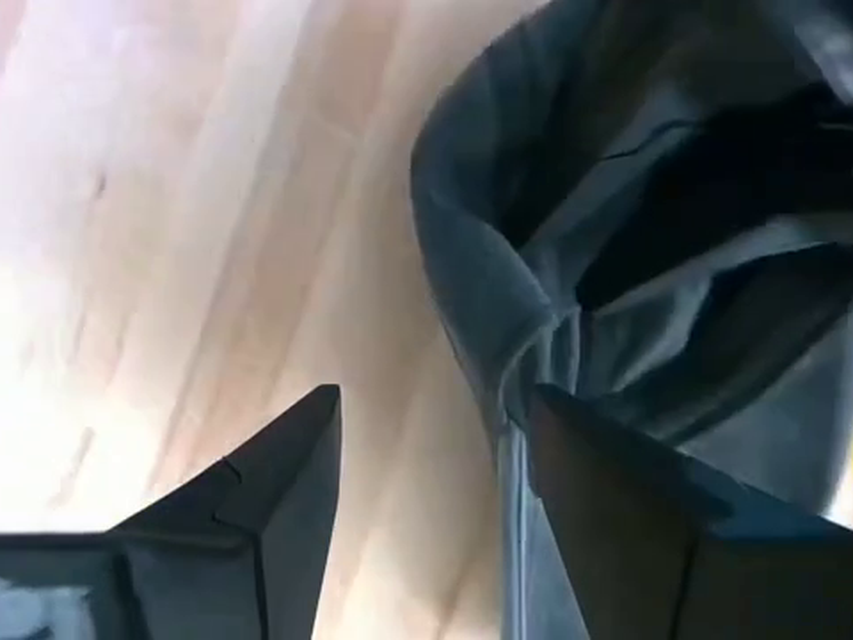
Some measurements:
Tell me whether the grey cloth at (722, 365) sits left of the fingers.
A) No
B) Yes
Answer: A
